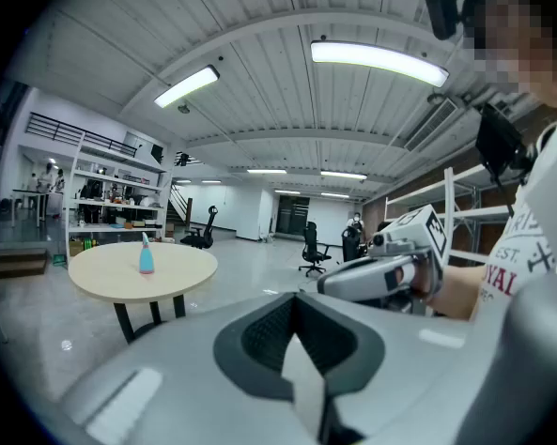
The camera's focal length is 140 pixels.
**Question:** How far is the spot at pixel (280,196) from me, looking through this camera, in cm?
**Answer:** ~545.4 centimetres

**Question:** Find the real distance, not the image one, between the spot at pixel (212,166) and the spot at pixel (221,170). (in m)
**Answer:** ~0.358 metres

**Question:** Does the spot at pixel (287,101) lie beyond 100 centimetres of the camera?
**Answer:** Yep

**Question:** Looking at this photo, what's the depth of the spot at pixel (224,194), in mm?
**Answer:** ~5547 millimetres

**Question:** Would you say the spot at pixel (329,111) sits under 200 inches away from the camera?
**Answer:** Yep

